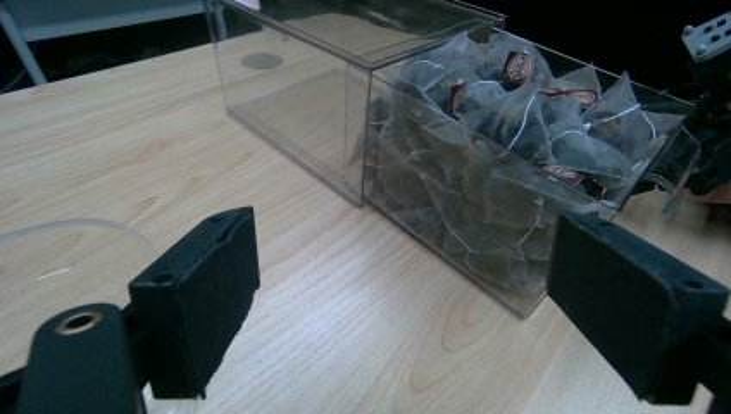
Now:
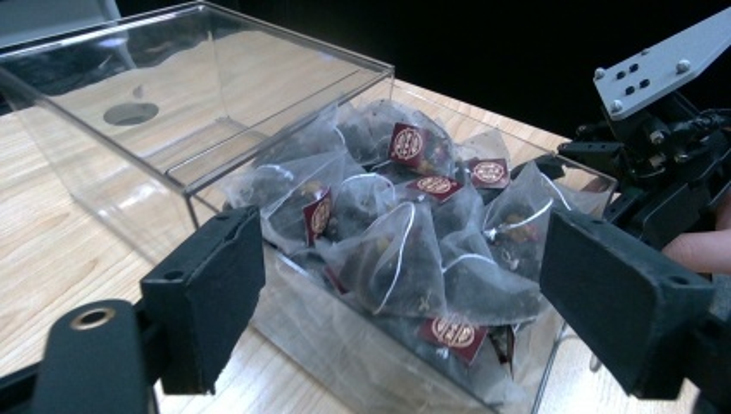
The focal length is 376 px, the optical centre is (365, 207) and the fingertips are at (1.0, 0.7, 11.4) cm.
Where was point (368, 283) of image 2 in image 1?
[500, 132]
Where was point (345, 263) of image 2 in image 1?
[481, 122]
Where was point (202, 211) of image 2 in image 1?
[376, 85]
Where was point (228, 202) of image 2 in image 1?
[397, 80]
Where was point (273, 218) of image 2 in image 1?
[428, 92]
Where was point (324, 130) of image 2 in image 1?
[457, 49]
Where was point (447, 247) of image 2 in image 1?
[552, 130]
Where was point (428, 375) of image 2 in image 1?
[542, 189]
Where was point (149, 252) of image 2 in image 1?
[289, 152]
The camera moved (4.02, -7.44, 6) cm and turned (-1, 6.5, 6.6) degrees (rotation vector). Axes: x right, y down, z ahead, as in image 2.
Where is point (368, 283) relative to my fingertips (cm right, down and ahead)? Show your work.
Match in image 1: (500, 132)
Lens distortion: small
With the camera's turn undone = (500, 132) rotated by (1, -6.5, -6.6) degrees = (445, 115)
Parallax in y = 115 − 283 = -168 px
Pixels from centre = 115 − 207 = -92 px
Depth = (focal length × move down − pixels from centre × move ahead) ÷ parallax = (376 × (-7.44) − (-92) × 6) ÷ (-168) = (-2797.44 − (-552)) ÷ (-168) = -2245.44 ÷ (-168) = 13.4 cm
Right of the camera = (x − centre x) × depth ÷ focal length = (368 − 365) × 13.4 ÷ 376 = 0.1 cm
Down from the camera = (y − centre y) × depth ÷ focal length = (283 − 207) × 13.4 ÷ 376 = 2.7 cm
Offset = (right, down, depth) − fingertips = (0.1, 2.7, 13.4) − (1.0, 0.7, 11.4) = (-0.9, 2.0, 2.0) cm
Would closing now pinch that exact spot? no
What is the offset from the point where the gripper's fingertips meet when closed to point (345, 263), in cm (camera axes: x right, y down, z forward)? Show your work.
Match in image 1: (481, 122)
Lens distortion: small
With the camera's turn undone = (481, 122) rotated by (1, -6.5, -6.6) degrees = (426, 107)
Parallax in y = 107 − 263 = -156 px
Pixels from centre = 107 − 207 = -100 px
Depth = (focal length × move down − pixels from centre × move ahead) ÷ parallax = (376 × (-7.44) − (-100) × 6) ÷ (-156) = (-2797.44 − (-600)) ÷ (-156) = -2197.44 ÷ (-156) = 14.1 cm
Right of the camera = (x − centre x) × depth ÷ focal length = (345 − 365) × 14.1 ÷ 376 = -0.8 cm
Down from the camera = (y − centre y) × depth ÷ focal length = (263 − 207) × 14.1 ÷ 376 = 2.1 cm
Offset = (right, down, depth) − fingertips = (-0.8, 2.1, 14.1) − (1.0, 0.7, 11.4) = (-1.8, 1.4, 2.7) cm
Would closing now pinch that exact spot? no
